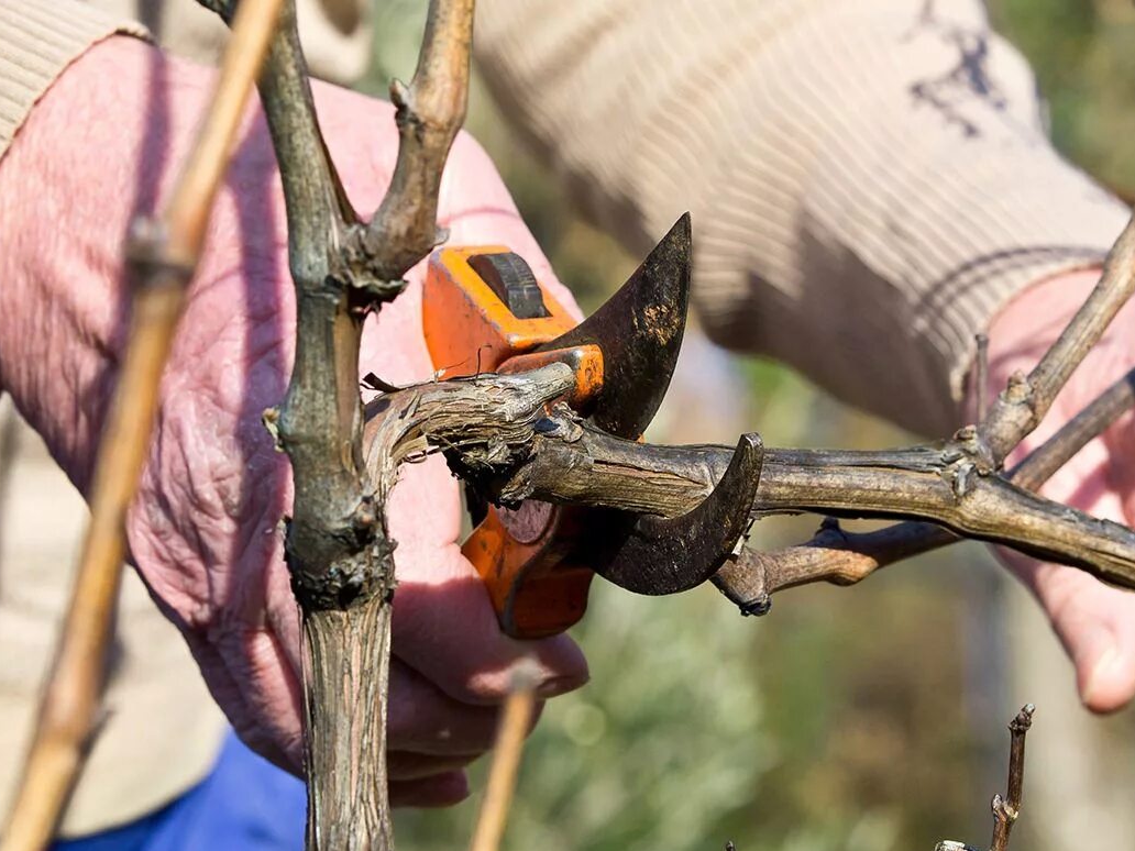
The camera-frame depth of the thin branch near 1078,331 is 42.3 centimetres.
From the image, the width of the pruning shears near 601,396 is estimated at 6.0 centimetres.
